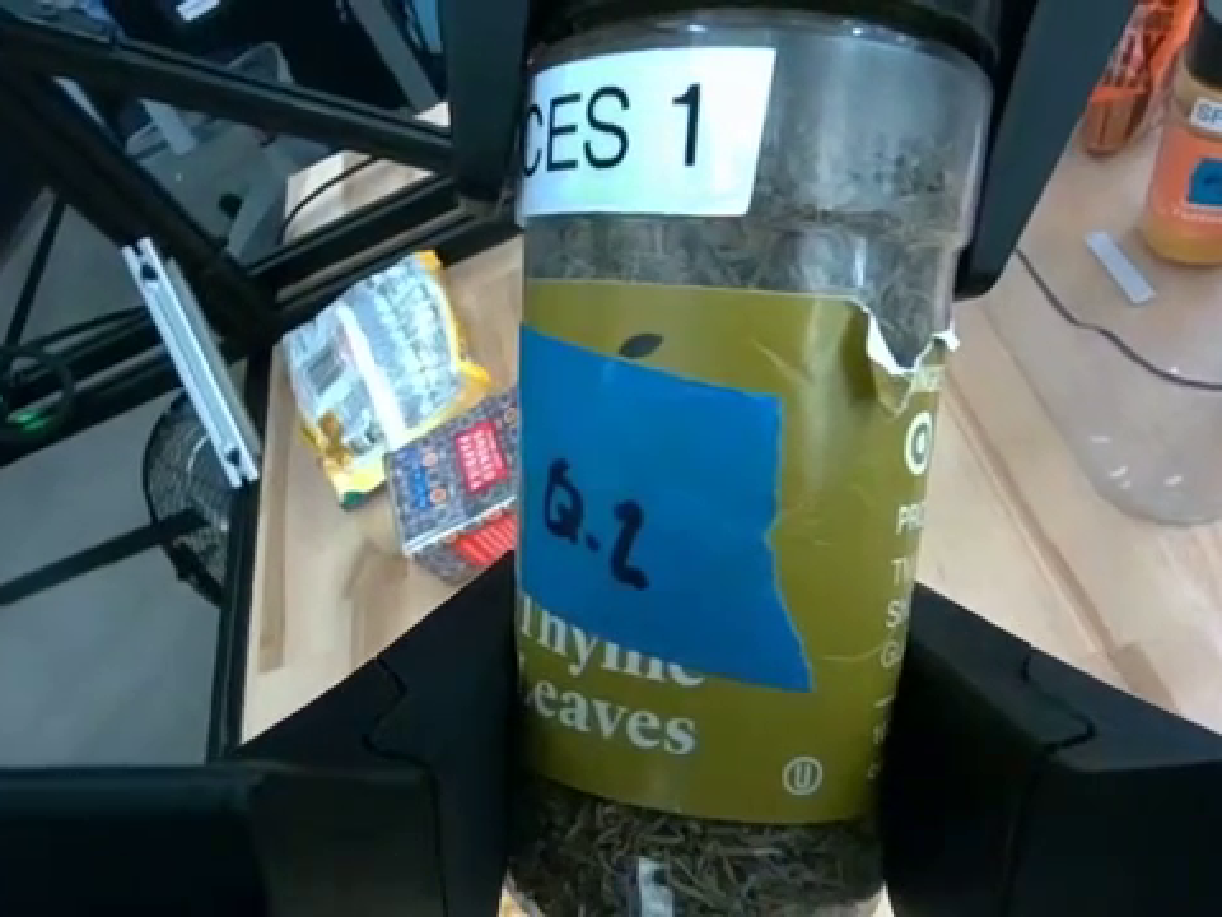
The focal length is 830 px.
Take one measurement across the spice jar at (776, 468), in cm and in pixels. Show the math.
Real size ≈ 3.6 cm
Opposite edges: (523, 455), (925, 477)
Apparent size = √((925 - 523)² + (477 - 455)²) = 403 px
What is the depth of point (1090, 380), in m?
0.34
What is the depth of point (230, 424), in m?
0.50
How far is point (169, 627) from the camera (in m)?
1.63
